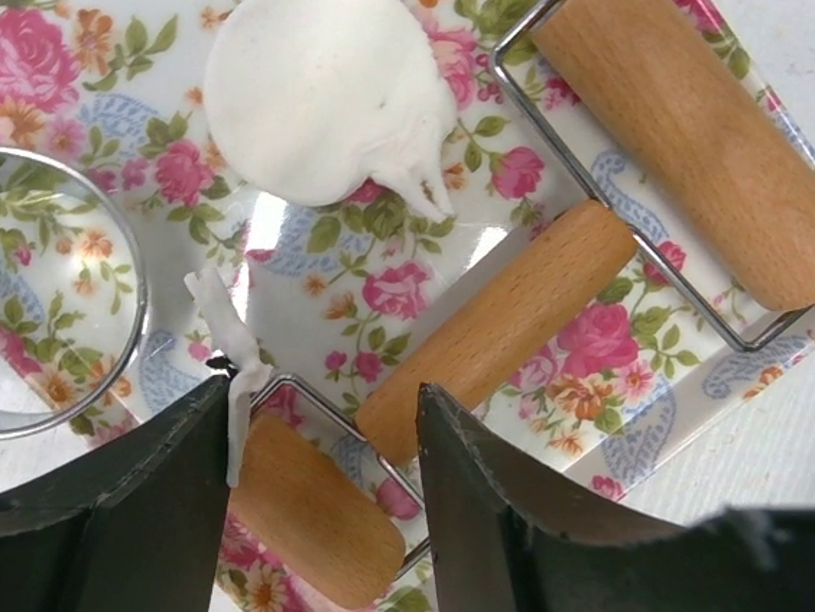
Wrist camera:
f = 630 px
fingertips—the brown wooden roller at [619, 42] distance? The brown wooden roller at [619, 42] is 11.4 cm away.
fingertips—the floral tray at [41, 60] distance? The floral tray at [41, 60] is 12.9 cm away.
